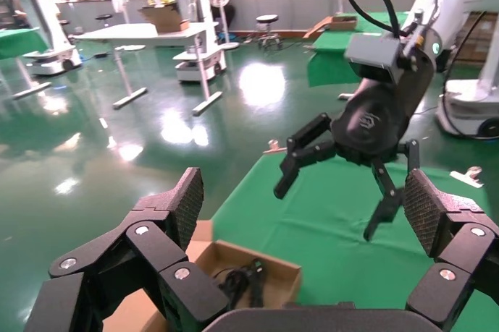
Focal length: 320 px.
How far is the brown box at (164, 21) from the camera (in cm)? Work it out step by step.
Actual size ≈ 22.2 cm
Edge pixels: (163, 6), (165, 32)
Size in the image = √((165 - 163)² + (32 - 6)²) = 26 px
Depth = focal length × actual size / size in the image = 320 × 22.2 / 26 = 273.2 cm
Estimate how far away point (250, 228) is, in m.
0.699
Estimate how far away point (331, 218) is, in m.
0.708
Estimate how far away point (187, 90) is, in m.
3.822
